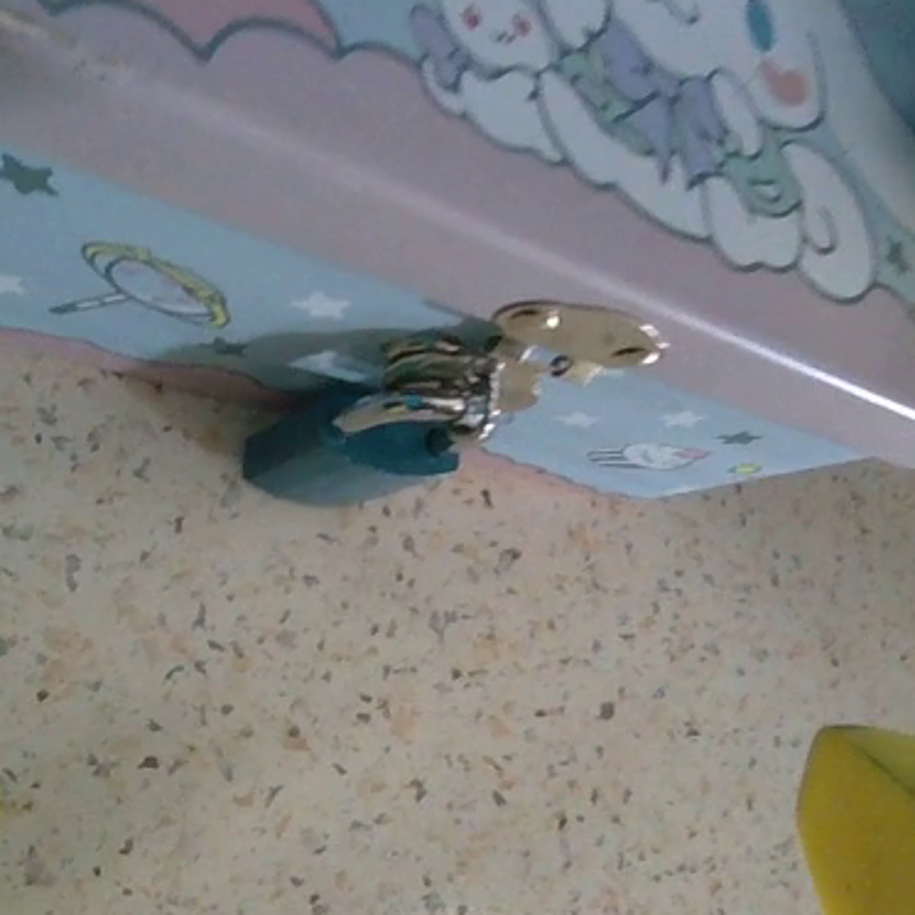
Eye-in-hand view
the padlock located at (x=339, y=450) distance to camera (inches)	5.2
fingertip-to-padlock located at (x=339, y=450) lateral offset (inches; use signs: + is right)	-0.3
gripper-frame offset to the pale clasp located at (x=575, y=342) (inches; positive means right and down and forward)	(+0.8, -1.2, +1.4)
gripper-frame up/down to the padlock located at (x=339, y=450) (inches; count down as positive)	-0.4
